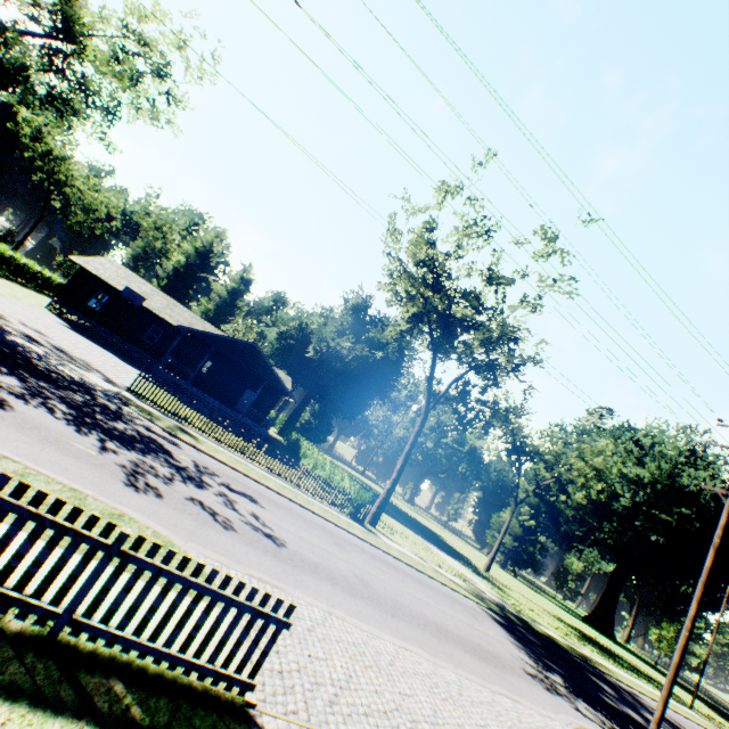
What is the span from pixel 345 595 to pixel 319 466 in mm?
19365

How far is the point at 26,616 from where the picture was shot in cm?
392

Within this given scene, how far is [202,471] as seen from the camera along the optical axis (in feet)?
43.3

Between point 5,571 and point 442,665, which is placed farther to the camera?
point 442,665

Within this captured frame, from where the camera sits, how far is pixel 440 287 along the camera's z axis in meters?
24.7

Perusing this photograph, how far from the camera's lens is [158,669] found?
4.32 meters

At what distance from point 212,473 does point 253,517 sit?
3.07 metres

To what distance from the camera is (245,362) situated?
1204 inches

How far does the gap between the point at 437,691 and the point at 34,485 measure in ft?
29.4

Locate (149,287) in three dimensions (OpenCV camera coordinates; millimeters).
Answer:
(-21243, -7607, 36062)

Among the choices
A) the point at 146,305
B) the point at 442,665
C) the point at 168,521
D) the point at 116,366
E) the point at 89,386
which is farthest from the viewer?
the point at 146,305

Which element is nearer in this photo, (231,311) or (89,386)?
(89,386)

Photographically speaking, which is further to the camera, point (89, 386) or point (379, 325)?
point (379, 325)

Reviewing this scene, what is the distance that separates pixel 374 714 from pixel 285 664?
173 centimetres

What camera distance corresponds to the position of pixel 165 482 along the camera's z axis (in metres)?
10.1

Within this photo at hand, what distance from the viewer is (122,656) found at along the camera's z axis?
4.19 m

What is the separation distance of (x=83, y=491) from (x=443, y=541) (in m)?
47.3

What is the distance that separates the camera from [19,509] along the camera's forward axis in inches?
153

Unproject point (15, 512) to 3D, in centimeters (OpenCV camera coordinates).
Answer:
(-371, 157, 387)

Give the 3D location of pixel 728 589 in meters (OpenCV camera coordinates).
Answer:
(36.22, 22.39, 36.28)

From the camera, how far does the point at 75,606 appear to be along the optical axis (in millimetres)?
4004

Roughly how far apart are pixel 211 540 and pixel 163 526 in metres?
1.19

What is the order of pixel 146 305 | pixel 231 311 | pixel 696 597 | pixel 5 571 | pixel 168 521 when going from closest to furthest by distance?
1. pixel 5 571
2. pixel 168 521
3. pixel 696 597
4. pixel 146 305
5. pixel 231 311
